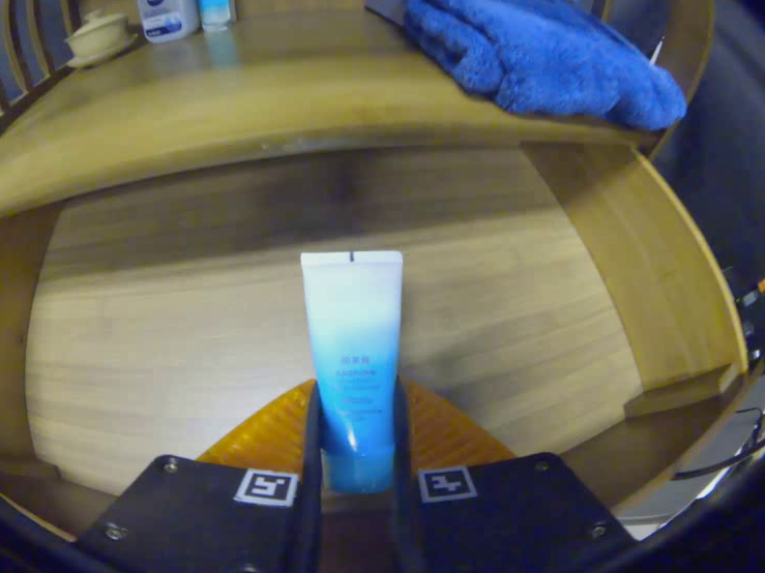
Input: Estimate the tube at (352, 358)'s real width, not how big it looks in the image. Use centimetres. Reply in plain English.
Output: About 3.1 cm, judging by the image.
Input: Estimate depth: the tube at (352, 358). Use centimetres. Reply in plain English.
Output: Somewhere near 11.9 cm.
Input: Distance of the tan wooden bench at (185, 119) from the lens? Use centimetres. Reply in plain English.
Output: Estimated at 13.4 cm.
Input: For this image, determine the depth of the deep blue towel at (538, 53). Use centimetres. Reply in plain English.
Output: Close to 11.2 cm.
